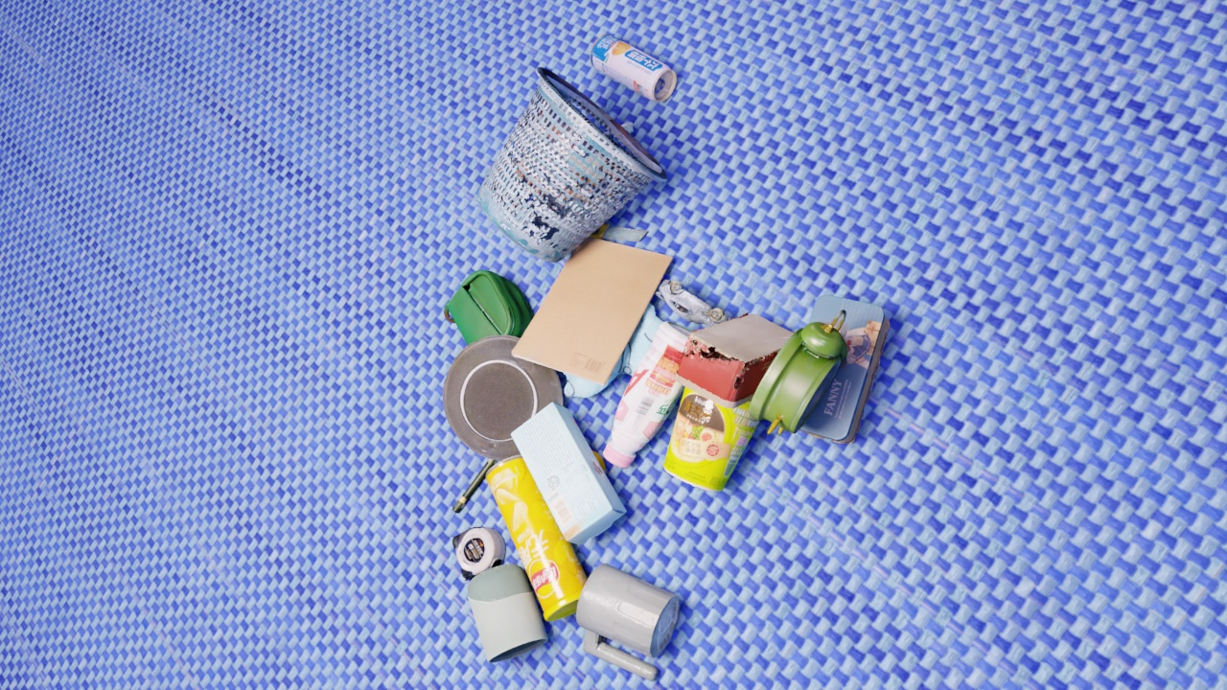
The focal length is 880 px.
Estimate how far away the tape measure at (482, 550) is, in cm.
121.5
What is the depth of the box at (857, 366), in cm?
105.8
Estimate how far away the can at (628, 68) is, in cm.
129.8
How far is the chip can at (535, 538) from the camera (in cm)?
116.2
